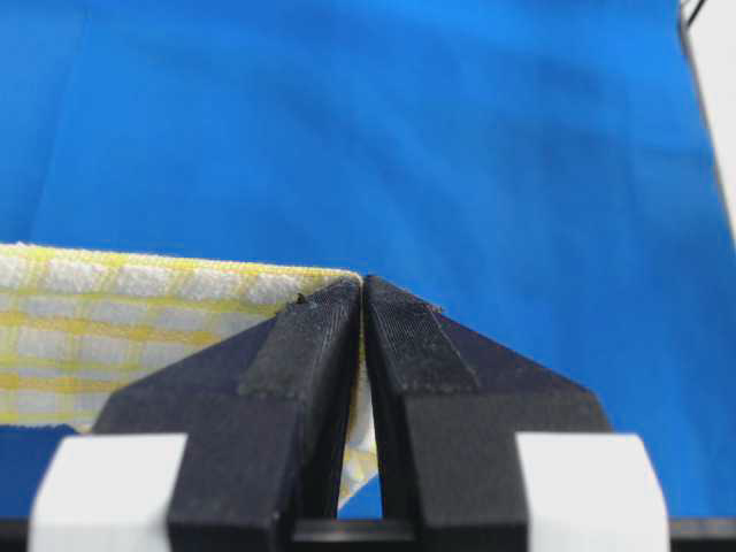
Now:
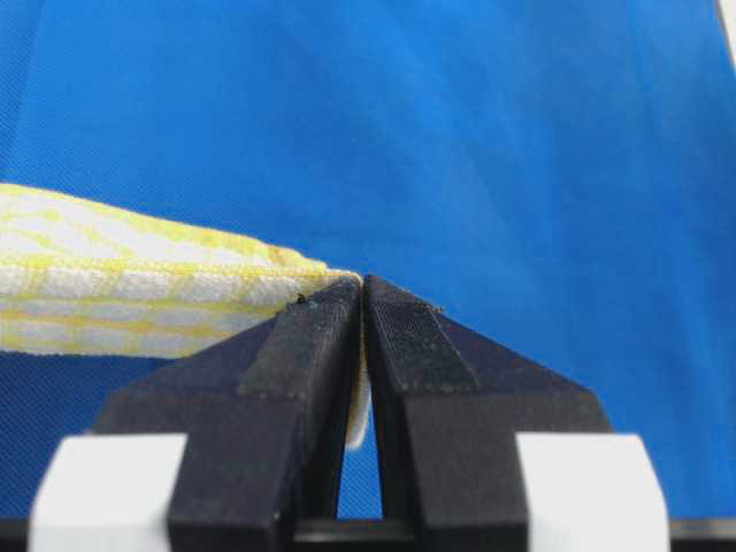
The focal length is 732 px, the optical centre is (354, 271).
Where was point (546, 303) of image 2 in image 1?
hidden
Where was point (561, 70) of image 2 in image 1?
[561, 240]
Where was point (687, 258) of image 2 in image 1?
[686, 441]
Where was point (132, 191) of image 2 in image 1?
hidden
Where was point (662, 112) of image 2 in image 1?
[663, 280]
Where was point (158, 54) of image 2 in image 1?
[154, 241]
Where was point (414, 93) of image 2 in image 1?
[412, 272]
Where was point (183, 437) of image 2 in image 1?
on the gripper
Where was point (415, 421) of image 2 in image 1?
on the gripper
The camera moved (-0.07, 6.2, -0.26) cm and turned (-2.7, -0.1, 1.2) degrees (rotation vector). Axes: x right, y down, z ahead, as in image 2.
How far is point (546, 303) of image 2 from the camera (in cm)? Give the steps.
In image 1: hidden, so can't triangulate
Depth by eye ≈ 29.3 cm
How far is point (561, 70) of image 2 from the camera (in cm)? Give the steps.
In image 1: (561, 240)
Lens distortion: small
With the camera's turn undone = (561, 240) rotated by (2.7, 0.1, -1.2) degrees = (562, 201)
Disparity in y = 201 - 70 = 131 px
Pixels from centre = 201 - 271 = -70 px
Depth = (focal length * move down - pixels from centre * move ahead) / disparity = (732 * 6.2 - (-70) * (-0.26)) / 131 = (4538.4 - 18.2) / 131 = 4520.2 / 131 = 34.5 cm
